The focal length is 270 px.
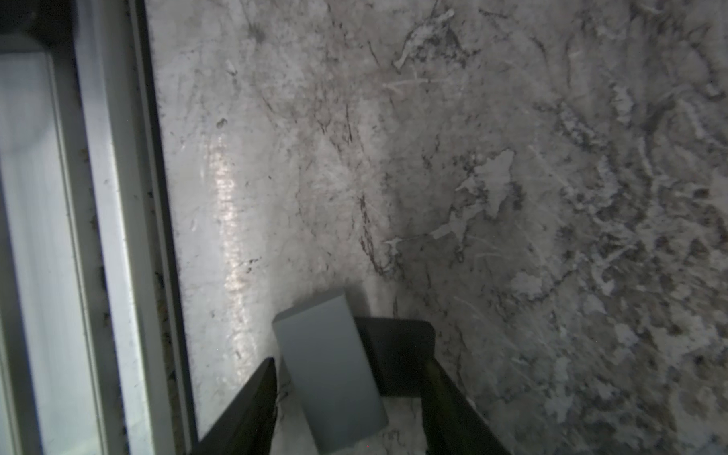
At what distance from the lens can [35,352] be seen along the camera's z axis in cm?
9.5

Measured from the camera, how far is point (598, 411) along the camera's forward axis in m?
0.127

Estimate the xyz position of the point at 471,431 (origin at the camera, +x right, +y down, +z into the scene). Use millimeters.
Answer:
(25, 45, 66)

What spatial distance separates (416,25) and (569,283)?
12.0cm

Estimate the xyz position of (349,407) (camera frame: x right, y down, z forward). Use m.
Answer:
(-0.005, 0.057, 0.092)

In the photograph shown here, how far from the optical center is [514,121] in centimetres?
11.6

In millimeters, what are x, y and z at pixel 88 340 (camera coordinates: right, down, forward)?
(-104, 40, 97)

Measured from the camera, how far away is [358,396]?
0.092 metres

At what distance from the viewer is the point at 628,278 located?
12.6 cm

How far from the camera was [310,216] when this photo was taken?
0.105 metres

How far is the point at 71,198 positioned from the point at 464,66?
0.158 meters

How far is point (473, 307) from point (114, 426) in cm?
14.9

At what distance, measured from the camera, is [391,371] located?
104mm

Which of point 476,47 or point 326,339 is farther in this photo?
point 476,47

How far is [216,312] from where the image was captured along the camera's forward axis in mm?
102

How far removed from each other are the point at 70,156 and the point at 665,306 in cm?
25.2

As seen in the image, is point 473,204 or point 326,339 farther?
point 473,204

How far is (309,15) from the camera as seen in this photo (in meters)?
0.102

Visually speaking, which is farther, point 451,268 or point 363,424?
point 451,268

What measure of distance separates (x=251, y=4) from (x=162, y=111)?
5.1 cm

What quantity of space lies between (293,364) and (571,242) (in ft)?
0.404
